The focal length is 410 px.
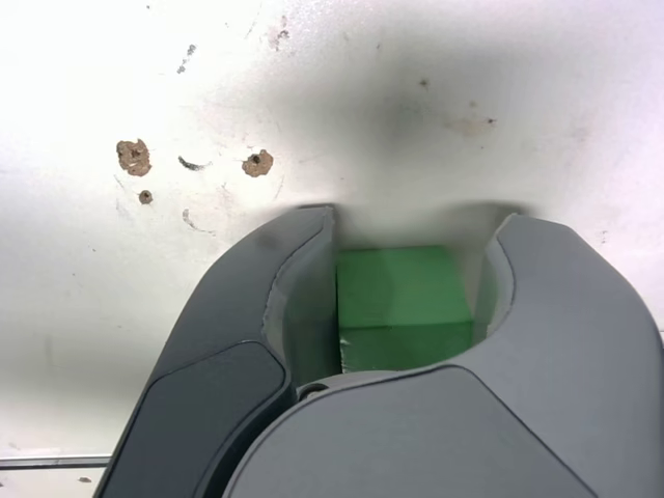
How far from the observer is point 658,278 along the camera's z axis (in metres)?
0.159

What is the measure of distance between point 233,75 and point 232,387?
0.087 meters

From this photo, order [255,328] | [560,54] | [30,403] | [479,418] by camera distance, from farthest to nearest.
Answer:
[30,403] > [560,54] > [255,328] > [479,418]

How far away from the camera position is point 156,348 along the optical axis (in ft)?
0.597

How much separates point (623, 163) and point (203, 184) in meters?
0.138

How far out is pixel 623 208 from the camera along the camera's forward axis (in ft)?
0.461

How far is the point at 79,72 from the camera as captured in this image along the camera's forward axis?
0.114m

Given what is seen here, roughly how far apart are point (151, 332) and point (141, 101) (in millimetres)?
101

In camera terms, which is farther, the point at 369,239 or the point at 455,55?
the point at 369,239

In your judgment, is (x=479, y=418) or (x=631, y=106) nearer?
(x=479, y=418)

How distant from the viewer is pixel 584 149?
0.128m

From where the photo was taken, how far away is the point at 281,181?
13.4cm

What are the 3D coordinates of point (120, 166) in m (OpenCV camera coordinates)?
(-0.068, -0.027, 0.131)

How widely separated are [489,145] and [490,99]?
1.5cm

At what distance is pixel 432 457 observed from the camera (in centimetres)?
5.1

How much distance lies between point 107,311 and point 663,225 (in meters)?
0.218

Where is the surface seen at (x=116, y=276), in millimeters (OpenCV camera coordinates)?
(-83, 11, 158)

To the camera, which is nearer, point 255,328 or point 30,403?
point 255,328

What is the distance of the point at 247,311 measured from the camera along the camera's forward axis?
8.3cm

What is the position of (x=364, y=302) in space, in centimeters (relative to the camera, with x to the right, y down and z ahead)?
(1.1, 1.6, 12.4)

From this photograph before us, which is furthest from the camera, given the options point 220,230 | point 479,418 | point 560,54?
point 220,230

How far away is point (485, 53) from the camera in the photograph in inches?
4.41

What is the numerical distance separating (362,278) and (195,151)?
6.7 cm
